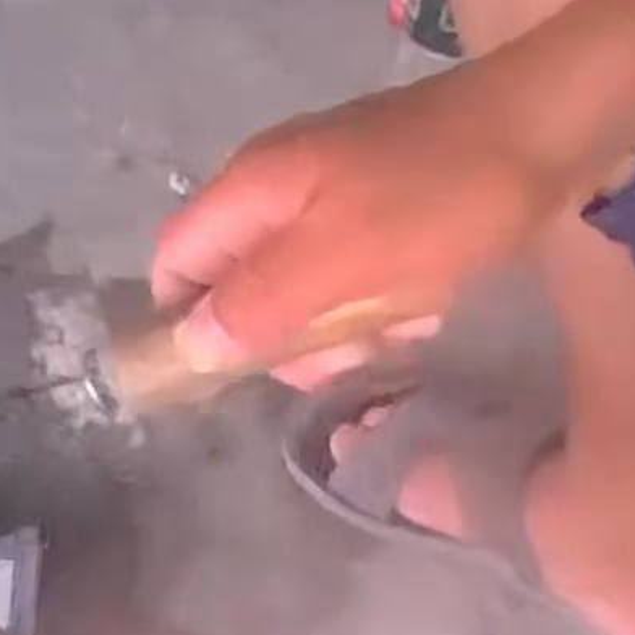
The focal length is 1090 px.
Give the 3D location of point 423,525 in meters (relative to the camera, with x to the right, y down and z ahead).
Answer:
(0.063, 0.126, 0.705)

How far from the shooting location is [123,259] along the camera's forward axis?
0.830 m

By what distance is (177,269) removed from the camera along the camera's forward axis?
32.3cm

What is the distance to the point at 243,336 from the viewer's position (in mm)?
299

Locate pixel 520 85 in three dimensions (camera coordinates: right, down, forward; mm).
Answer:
(54, -63, 294)

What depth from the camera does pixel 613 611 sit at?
668 millimetres

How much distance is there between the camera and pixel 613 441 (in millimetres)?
612

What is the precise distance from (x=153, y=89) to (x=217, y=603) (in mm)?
529

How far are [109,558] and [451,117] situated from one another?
460mm

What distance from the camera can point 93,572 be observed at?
2.195 ft

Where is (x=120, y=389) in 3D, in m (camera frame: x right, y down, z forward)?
(-0.058, 0.021, 0.317)

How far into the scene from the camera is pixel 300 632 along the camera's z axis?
2.253ft

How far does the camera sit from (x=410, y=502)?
70.2 cm

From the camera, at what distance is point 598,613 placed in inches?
26.31
